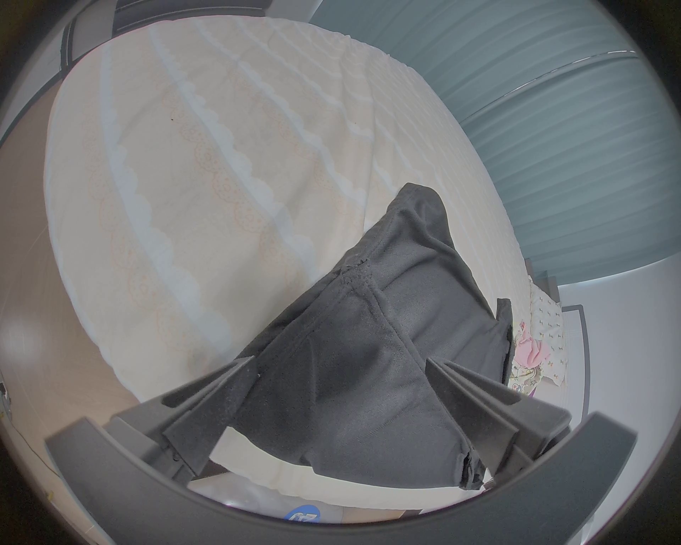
3D distance between the spot at pixel (340, 152) and the spot at pixel (302, 105): 2.9 inches.
the spot at pixel (302, 105) depth from viewpoint: 6.1 inches.
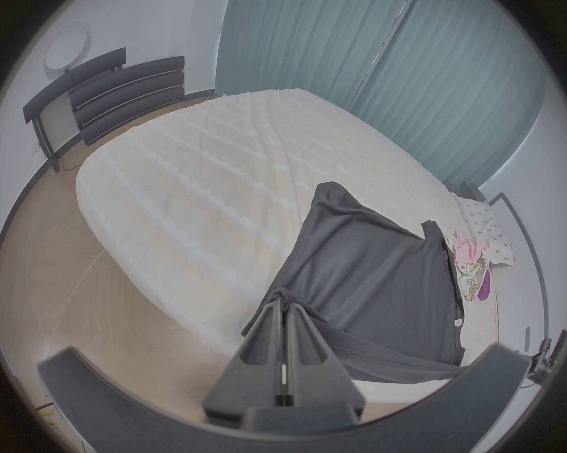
3D distance between the spot at pixel (182, 242) and the spot at pixel (252, 166): 7.8 inches.
the spot at pixel (143, 231) depth from viewpoint: 6.8 inches.
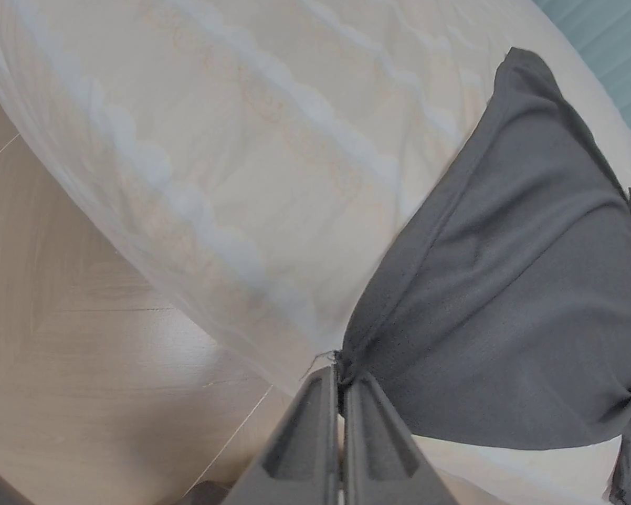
3D distance between the spot at pixel (429, 352) and the spot at pixel (266, 278): 3.4 inches.
the spot at pixel (280, 113) depth from viewpoint: 4.6 inches.
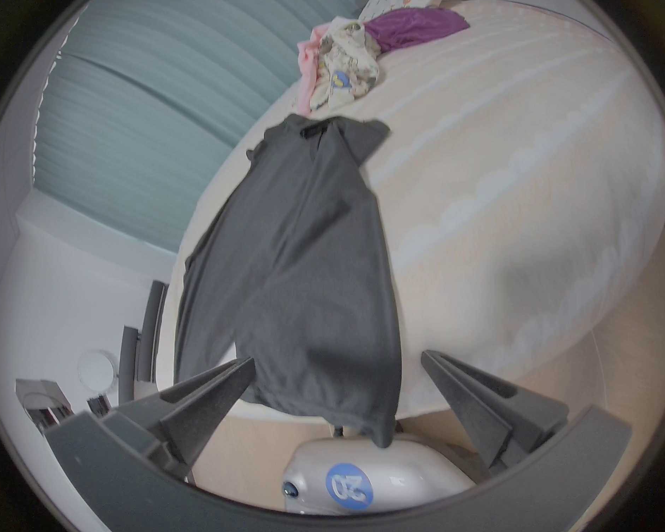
3D distance between the spot at pixel (202, 220) and the spot at pixel (429, 245): 34.2 inches.
the spot at pixel (449, 308) depth from viewpoint: 3.1 inches.
